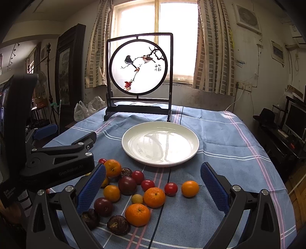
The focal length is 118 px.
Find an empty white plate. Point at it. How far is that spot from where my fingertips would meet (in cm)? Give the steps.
Where the fingertips would meet: at (155, 162), depth ≈ 12.9 cm
Empty white plate: at (187, 143), depth ≈ 40.0 cm
Forward = object depth - fingertip depth = 40.0 - 12.9 = 27.1 cm
Right of the fingertips ≈ 11.7 cm
Down from the fingertips ≈ 0.7 cm
Total distance = √(forward² + right² + down²) = √(27.1² + 11.7² + 0.7²) = 29.5 cm
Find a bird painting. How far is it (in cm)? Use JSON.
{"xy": [138, 76], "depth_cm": 54.1}
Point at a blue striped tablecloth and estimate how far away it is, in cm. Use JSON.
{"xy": [229, 145], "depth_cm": 38.9}
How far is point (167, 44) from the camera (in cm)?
45.6
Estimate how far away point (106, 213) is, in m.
0.168
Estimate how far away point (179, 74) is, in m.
1.140
